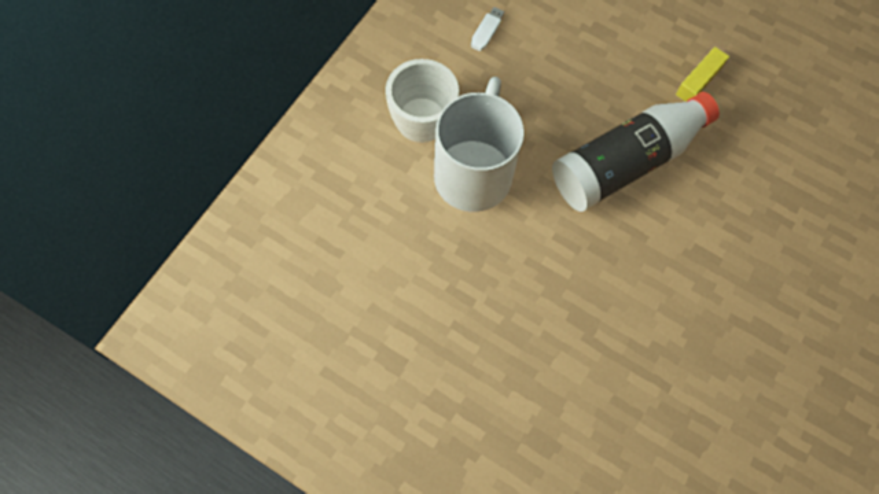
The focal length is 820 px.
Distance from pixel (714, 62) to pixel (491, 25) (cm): 21.7
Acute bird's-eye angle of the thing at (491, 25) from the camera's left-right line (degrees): 63
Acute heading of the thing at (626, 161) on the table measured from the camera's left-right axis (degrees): 32
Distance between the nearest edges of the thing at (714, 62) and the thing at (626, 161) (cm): 0.5
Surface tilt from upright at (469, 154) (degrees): 90
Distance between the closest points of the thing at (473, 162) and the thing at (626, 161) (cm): 3.4
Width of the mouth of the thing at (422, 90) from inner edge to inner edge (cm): 5.5
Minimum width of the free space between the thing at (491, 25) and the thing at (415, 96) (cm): 6.7
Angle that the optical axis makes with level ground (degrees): 69
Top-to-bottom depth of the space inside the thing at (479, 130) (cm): 8.3
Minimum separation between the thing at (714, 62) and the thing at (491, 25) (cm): 18.5
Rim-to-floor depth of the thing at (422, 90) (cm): 4.8
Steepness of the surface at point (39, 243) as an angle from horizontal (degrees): 90
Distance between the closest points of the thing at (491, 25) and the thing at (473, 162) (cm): 7.3
